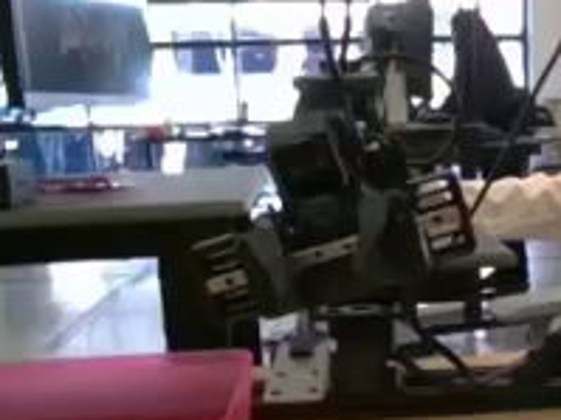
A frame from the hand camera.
[request] How far back from the lens is the spot at (60,198)?
[reply] 1.242 m
[request] How far back from the lens is the spot at (297,29)?
[reply] 4.864 m
[request] How far back from the lens is the spot at (128,204)?
[reply] 1.146 m
[request] How far back from the lens is the spot at (514,345)?
[reply] 0.836 m
[request] How far back from the lens is the spot at (35,260)?
[reply] 1.145 m
[request] How far back from the lens is the spot at (266,147)?
[reply] 0.616 m
[request] Range to the spot at (232,66)?
[reply] 4.721 m
